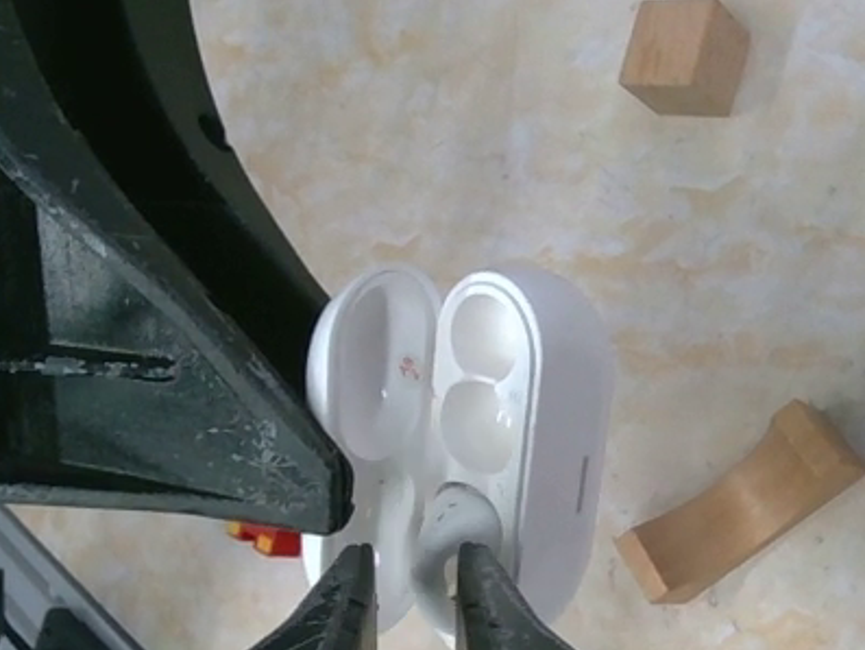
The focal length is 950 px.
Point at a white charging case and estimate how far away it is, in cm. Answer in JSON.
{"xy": [465, 378], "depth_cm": 15.0}
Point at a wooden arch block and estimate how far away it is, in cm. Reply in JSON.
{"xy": [689, 546], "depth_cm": 30.7}
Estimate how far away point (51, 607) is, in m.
0.572
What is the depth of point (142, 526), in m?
0.533
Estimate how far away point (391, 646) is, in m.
0.404
